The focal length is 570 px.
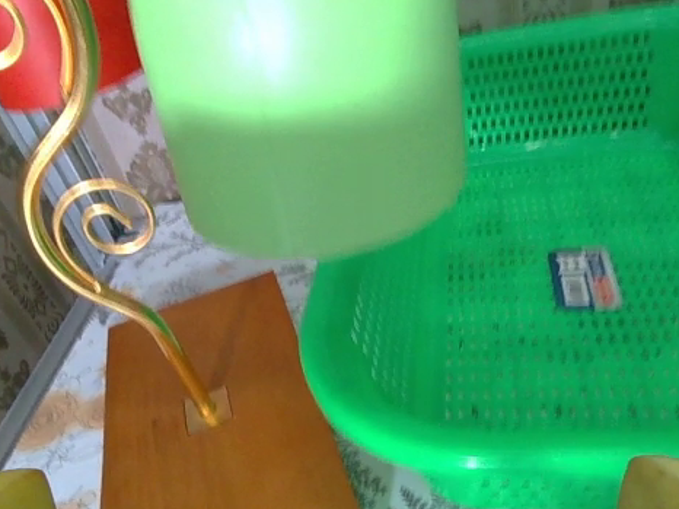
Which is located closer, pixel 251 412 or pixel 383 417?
pixel 383 417

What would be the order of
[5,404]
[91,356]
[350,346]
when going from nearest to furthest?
[350,346] → [91,356] → [5,404]

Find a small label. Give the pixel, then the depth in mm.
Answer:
(582, 282), 342 mm

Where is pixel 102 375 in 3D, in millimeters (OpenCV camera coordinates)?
(-158, 80, 369)

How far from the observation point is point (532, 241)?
1.262 feet

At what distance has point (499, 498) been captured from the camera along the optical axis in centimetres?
22.5

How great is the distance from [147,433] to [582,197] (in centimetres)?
32.9

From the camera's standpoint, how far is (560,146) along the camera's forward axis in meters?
0.46

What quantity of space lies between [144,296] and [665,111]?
1.371 ft

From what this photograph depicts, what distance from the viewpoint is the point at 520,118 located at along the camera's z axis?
0.47 m

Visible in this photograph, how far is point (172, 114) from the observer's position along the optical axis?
0.13m

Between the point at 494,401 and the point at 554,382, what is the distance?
33 mm

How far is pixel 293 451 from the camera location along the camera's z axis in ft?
0.89

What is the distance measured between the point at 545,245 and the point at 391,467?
18.7 cm

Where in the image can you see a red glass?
[35, 8]

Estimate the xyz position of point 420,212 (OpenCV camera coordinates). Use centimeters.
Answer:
(2.0, -1.0, 14.0)

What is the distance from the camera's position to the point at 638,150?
443 mm

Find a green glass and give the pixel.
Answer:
(297, 86)

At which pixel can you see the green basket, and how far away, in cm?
(356, 372), 21.5 cm

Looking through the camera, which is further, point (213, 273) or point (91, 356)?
point (213, 273)

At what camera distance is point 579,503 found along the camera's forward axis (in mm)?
229

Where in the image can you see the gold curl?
(73,212)
